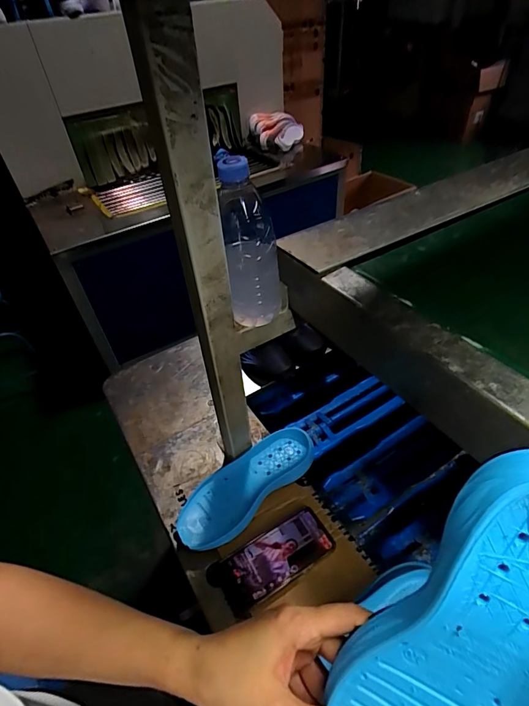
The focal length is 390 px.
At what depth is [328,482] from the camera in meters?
0.713

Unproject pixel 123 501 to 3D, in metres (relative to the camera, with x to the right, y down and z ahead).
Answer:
(-0.530, 0.558, 1.479)

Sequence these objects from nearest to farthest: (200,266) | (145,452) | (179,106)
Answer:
1. (179,106)
2. (200,266)
3. (145,452)

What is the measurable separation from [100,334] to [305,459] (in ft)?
4.292

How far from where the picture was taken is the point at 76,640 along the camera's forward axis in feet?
0.914

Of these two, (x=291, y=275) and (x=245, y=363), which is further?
(x=245, y=363)

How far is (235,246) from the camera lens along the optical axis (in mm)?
491

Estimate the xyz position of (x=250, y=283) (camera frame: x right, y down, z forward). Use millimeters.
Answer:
(-16, -82, 463)

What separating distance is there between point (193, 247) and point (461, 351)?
0.271 metres

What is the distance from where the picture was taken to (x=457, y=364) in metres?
0.334

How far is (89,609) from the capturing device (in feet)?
0.971

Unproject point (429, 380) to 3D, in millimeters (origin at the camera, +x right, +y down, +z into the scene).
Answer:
(149, 25, 354)

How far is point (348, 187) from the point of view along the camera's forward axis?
94.76 inches

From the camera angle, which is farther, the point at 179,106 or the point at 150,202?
the point at 150,202

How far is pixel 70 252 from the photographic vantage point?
54.88 inches

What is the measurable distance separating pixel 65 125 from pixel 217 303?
6.328ft

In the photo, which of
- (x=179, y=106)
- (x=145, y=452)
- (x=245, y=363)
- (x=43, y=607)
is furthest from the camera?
(x=245, y=363)

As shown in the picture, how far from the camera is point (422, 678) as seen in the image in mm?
243

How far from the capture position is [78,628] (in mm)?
281

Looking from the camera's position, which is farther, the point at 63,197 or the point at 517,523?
the point at 63,197

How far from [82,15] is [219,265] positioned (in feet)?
4.282

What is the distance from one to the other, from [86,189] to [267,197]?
0.755 metres

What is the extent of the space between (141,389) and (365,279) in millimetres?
584
